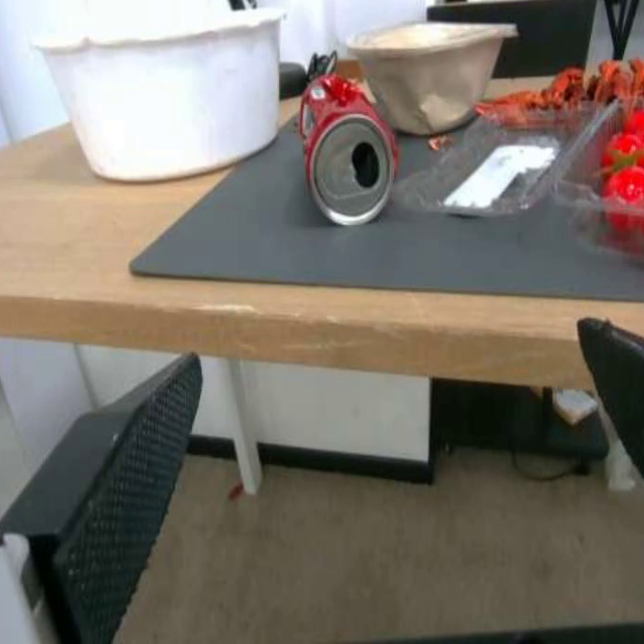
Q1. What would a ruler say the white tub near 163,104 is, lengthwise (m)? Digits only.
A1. 0.186

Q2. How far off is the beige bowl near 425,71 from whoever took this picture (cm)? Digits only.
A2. 40.1

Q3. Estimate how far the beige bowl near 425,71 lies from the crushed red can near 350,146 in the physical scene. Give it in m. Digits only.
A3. 0.159

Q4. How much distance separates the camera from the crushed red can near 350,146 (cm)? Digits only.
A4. 28.2

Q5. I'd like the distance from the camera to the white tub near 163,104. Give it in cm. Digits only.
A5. 37.3

